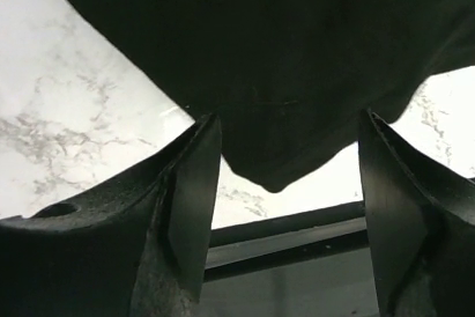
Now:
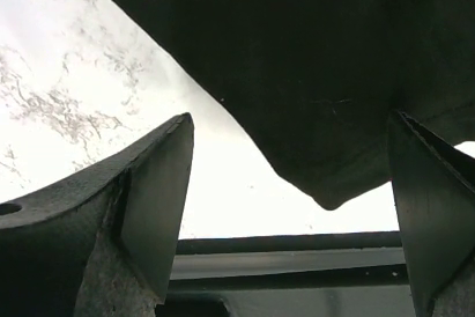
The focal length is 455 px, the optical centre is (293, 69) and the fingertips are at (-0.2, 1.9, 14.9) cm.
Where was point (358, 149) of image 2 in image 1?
[303, 143]
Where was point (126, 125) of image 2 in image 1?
[93, 140]
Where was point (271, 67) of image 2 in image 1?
[230, 77]
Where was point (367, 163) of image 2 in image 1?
[308, 154]
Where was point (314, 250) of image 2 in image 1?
[260, 238]
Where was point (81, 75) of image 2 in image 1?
[52, 97]
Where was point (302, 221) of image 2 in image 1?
[251, 210]
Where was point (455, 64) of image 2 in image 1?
[375, 64]
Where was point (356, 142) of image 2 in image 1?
[301, 138]
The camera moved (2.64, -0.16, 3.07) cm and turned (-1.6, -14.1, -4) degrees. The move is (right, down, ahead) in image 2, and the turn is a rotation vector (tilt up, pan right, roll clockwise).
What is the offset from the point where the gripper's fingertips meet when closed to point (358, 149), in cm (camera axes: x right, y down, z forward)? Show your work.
Match in image 1: (303, 143)
Lens distortion: small
With the camera's turn undone = (303, 143) rotated by (1.6, 14.1, 4) degrees = (413, 137)
Shift in x = 413 - 358 = 55 px
Pixels from centre = 413 - 293 = 120 px
Depth = (focal length · move right - pixels from centre · move ahead) / shift = (455 · 2.64 - 120 · 3.07) / 55 = (1201.2 - 368.4) / 55 = 832.8 / 55 = 15.1 cm
Right of the camera = (x - centre x) · depth / focal length = (358 - 293) · 15.1 / 455 = 2.2 cm
Down from the camera = (y - centre y) · depth / focal length = (149 - 69) · 15.1 / 455 = 2.7 cm
Offset = (right, down, depth) - fingertips = (2.2, 2.7, 15.1) - (-0.2, 1.9, 14.9) = (2.4, 0.8, 0.2) cm
Between the fingers? maybe
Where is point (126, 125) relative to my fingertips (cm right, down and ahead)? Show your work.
Match in image 1: (93, 140)
Lens distortion: small
With the camera's turn undone = (93, 140) rotated by (1.6, 14.1, 4) degrees = (213, 113)
Shift in x = 213 - 126 = 87 px
Pixels from centre = 213 - 293 = -80 px
Depth = (focal length · move right - pixels from centre · move ahead) / shift = (455 · 2.64 - (-80) · 3.07) / 87 = (1201.2 - (-245.6)) / 87 = 1446.8 / 87 = 16.6 cm
Right of the camera = (x - centre x) · depth / focal length = (126 - 293) · 16.6 / 455 = -6.1 cm
Down from the camera = (y - centre y) · depth / focal length = (125 - 69) · 16.6 / 455 = 2.0 cm
Offset = (right, down, depth) - fingertips = (-6.1, 2.0, 16.6) - (-0.2, 1.9, 14.9) = (-5.9, 0.1, 1.7) cm
Between the fingers? no
